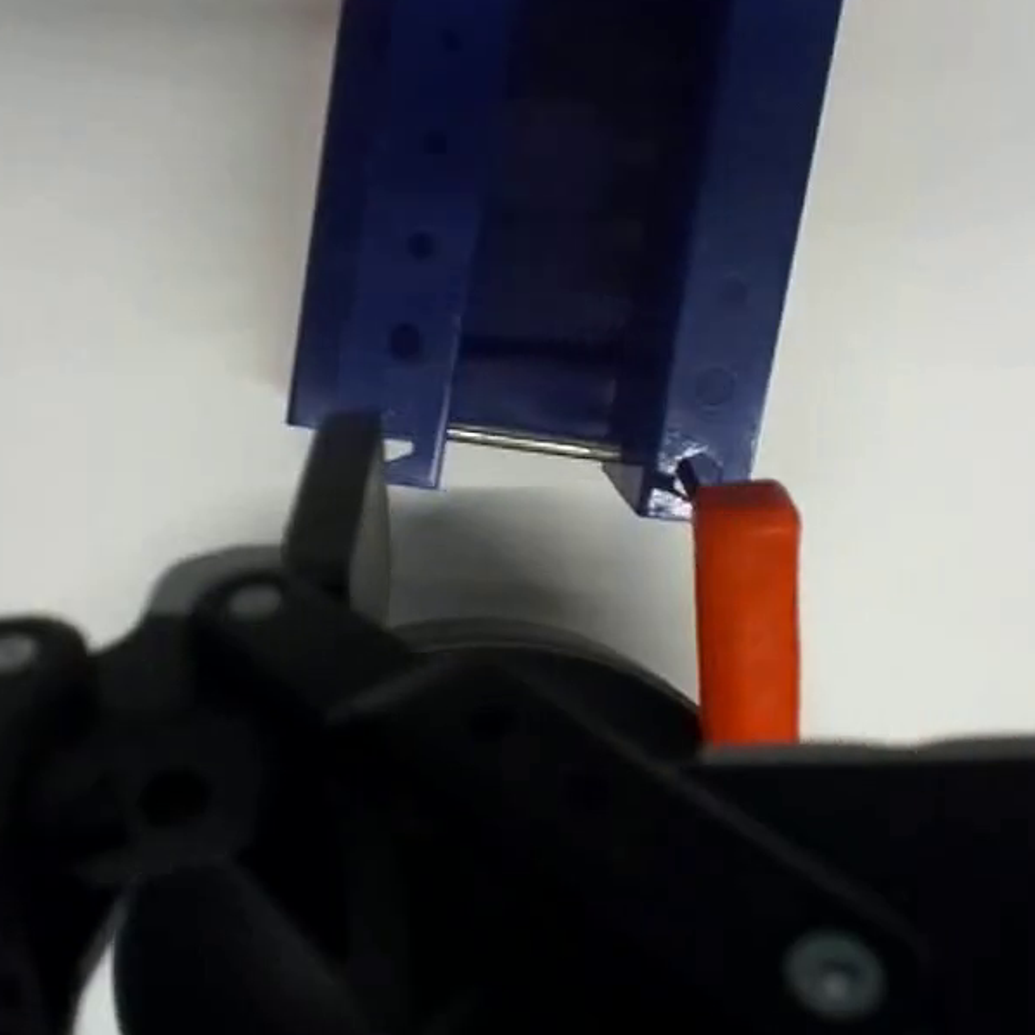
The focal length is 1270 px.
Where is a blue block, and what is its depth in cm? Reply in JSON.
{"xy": [594, 139], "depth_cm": 34.5}
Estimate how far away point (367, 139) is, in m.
0.29
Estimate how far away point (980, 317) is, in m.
0.39
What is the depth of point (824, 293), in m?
0.39
